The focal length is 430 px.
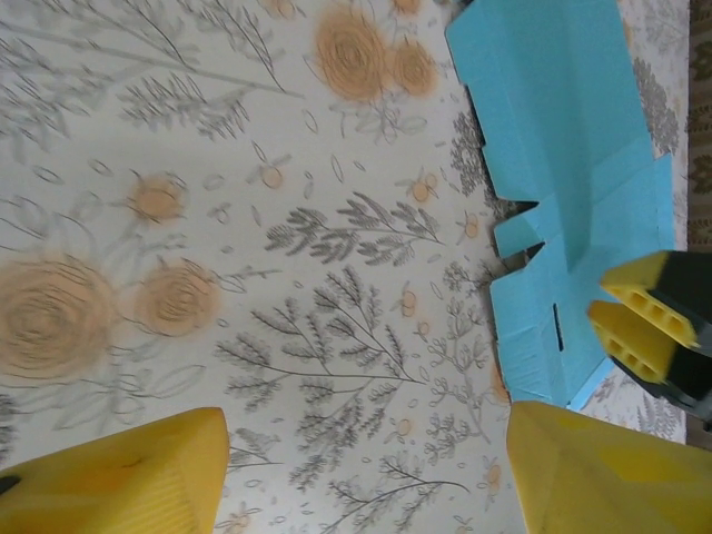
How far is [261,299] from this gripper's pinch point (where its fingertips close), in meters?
0.105

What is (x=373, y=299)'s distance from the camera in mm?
223

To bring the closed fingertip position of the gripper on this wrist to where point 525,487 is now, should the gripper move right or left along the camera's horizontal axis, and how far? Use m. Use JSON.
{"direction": "right", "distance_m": 0.031}

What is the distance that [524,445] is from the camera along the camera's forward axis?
3.36 inches

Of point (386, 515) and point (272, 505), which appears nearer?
point (272, 505)

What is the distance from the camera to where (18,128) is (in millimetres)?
137

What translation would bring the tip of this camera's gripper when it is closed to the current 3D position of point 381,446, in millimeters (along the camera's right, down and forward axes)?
(9, 59, 133)

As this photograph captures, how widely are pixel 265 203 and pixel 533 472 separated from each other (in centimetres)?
14.5

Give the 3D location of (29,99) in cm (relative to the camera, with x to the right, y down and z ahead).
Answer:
(-10.6, -5.4, 13.8)

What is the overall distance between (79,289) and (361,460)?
5.91 inches

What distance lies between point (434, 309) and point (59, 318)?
0.586ft

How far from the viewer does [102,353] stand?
0.495 ft

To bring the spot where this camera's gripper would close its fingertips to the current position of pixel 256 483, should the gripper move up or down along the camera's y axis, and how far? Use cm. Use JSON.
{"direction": "down", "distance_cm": 5.8}

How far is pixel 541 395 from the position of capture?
0.296 metres

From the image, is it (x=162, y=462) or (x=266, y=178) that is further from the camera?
(x=266, y=178)

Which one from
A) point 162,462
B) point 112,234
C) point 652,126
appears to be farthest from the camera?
point 652,126

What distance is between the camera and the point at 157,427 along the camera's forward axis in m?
0.081

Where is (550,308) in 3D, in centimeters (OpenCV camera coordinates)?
(13.0, 2.8, 29.6)

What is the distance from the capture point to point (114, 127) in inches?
6.00

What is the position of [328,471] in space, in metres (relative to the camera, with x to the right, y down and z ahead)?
(-0.015, 0.098, 0.207)

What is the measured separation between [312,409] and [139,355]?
3.17 inches

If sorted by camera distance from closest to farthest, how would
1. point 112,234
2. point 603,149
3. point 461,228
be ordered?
1. point 112,234
2. point 461,228
3. point 603,149

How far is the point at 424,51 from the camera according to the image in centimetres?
24.4

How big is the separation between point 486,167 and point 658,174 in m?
0.228

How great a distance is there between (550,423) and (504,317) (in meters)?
0.202

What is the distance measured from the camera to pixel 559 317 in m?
0.305

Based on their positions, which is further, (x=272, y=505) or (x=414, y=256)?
(x=414, y=256)
